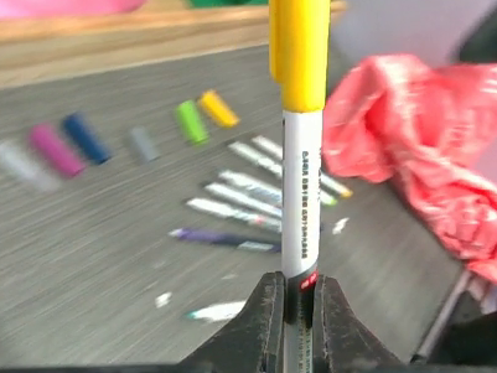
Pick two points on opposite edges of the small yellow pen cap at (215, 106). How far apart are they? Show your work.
Physical span ≈ 4.2 cm
Edges: (203, 94), (234, 125)
Span in the image = sqrt((234 - 203)^2 + (125 - 94)^2) = 44 px
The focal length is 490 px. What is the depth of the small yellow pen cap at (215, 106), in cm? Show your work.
Distance = focal length * physical span / span in the image = 490 * 4.2 / 44 = 46.8 cm
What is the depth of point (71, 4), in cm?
39.2
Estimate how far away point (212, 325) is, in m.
0.362
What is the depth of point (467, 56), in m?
0.261
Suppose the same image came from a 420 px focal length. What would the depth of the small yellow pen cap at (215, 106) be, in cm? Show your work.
Distance = focal length * physical span / span in the image = 420 * 4.2 / 44 = 40.1 cm
